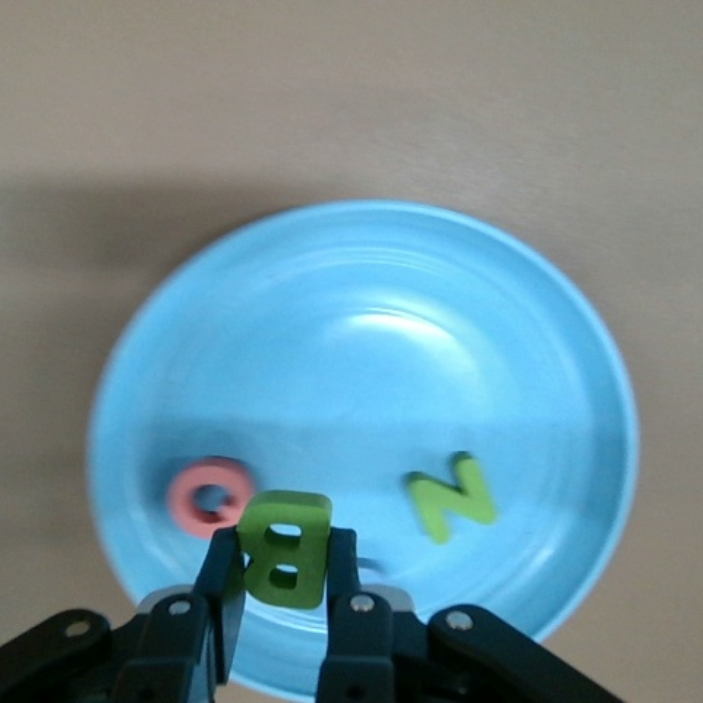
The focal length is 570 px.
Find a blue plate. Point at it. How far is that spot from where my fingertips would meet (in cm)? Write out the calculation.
Where the fingertips would meet: at (283, 560), depth ≈ 16.4 cm
Blue plate: at (344, 344), depth ≈ 21.4 cm
Forward = object depth − fingertip depth = 21.4 − 16.4 = 5.0 cm
Right of the fingertips ≈ 2.0 cm
Down from the fingertips ≈ -6.3 cm
Straight-line distance = √(forward² + right² + down²) = √(5.0² + 2.0² + (-6.3)²) = 8.3 cm
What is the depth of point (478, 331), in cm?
21.2
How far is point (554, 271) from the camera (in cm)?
19.1
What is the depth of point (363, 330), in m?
0.213
